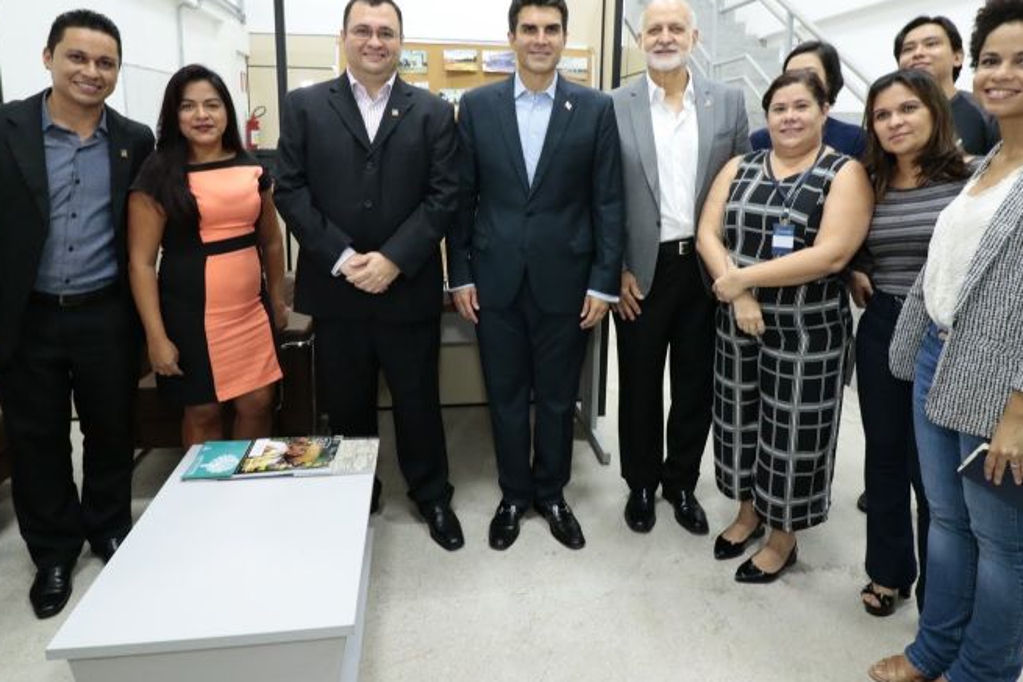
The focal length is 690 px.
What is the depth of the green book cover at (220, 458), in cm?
192.1
